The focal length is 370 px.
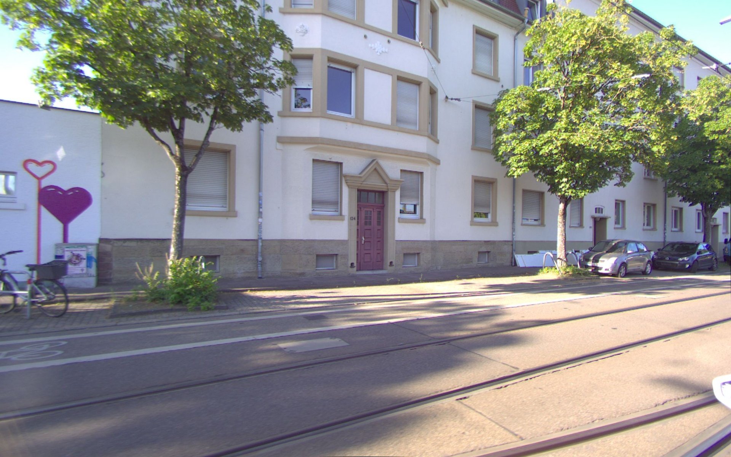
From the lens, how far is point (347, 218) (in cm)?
1274

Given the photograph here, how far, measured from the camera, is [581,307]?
811 centimetres

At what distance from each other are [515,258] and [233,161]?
42.0 ft

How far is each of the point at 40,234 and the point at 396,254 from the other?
1011 centimetres

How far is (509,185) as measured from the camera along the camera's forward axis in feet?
57.4

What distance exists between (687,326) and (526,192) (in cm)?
1255

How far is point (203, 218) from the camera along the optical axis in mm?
10757

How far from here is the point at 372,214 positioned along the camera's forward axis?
13.6 meters

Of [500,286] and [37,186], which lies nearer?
[37,186]

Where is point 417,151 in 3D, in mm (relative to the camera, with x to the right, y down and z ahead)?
(1798, -2819, 13800)

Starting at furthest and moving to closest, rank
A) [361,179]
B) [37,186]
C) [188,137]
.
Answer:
[361,179]
[188,137]
[37,186]

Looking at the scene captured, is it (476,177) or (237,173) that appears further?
(476,177)

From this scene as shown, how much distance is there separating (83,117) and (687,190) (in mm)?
27213

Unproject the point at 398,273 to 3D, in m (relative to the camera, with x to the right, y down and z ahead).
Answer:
(1.07, 1.42, 13.20)

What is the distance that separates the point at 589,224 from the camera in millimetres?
20965

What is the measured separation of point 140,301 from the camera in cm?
764

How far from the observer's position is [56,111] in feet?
29.7

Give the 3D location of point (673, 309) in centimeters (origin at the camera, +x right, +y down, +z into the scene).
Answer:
(639, 158, 784)

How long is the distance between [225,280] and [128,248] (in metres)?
2.54

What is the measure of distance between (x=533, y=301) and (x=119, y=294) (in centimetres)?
937

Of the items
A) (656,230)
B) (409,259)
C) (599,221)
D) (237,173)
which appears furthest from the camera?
(656,230)

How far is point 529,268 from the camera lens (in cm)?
1579

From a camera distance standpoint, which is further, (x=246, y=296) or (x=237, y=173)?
(x=237, y=173)
